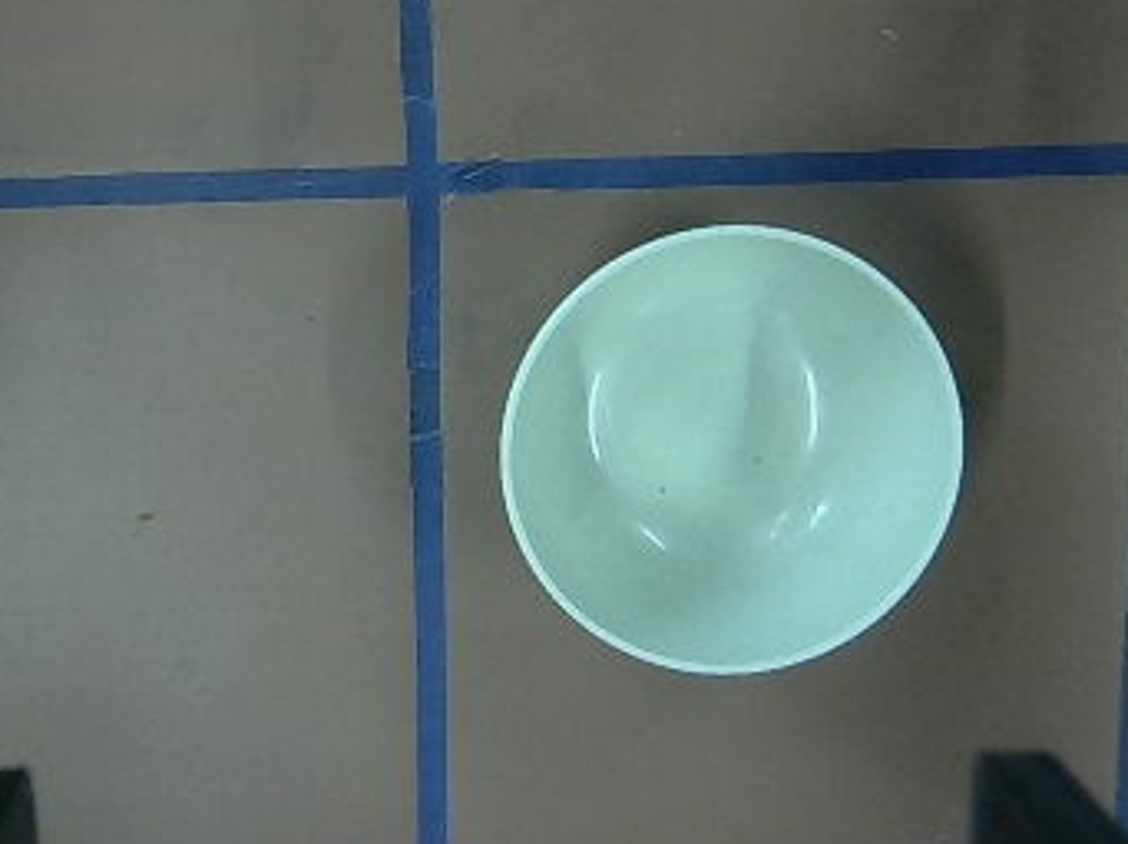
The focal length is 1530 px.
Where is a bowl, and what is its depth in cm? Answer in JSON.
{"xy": [729, 438], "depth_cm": 50.0}
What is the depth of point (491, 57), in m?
0.489
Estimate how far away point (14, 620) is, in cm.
51.5
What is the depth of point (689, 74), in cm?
49.0
